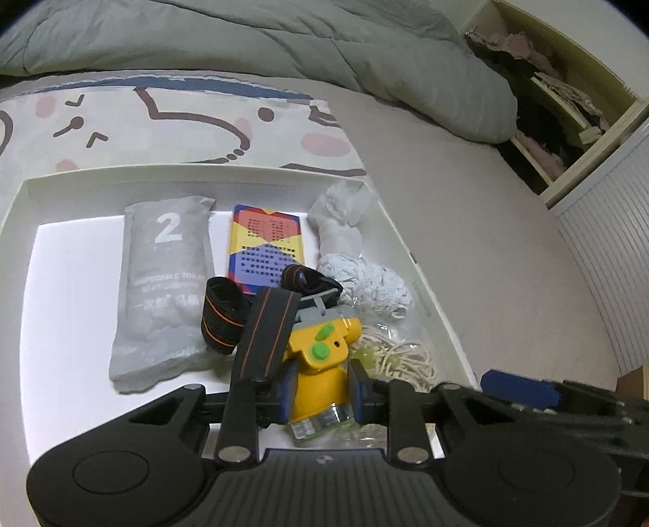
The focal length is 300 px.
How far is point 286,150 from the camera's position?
340mm

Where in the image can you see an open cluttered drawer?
[559,101]

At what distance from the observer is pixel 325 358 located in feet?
0.49

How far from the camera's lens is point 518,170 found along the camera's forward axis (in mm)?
879

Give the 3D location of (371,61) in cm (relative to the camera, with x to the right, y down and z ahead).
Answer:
(10.6, -52.3, 52.2)

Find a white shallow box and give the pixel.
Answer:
(24, 226)

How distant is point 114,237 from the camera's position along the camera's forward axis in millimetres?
192

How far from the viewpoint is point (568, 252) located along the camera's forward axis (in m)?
0.77

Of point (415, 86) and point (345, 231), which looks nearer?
point (345, 231)

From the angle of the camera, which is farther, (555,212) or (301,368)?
(555,212)

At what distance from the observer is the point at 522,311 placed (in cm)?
42.3

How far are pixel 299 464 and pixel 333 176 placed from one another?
0.26 m

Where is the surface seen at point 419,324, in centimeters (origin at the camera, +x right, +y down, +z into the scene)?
(8.1, 2.4, 24.8)

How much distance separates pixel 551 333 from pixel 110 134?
724 mm

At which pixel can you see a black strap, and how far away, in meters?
[264,324], 0.141 meters

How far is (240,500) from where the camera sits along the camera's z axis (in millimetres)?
47

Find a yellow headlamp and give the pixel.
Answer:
(324, 357)

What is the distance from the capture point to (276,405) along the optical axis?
9.7cm

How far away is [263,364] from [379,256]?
18.4cm

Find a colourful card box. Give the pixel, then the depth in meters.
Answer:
[266,247], 0.226 meters

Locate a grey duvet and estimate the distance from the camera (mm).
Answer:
[283, 36], 419 mm

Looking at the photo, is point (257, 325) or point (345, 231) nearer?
point (257, 325)

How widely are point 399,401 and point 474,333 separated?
0.30m
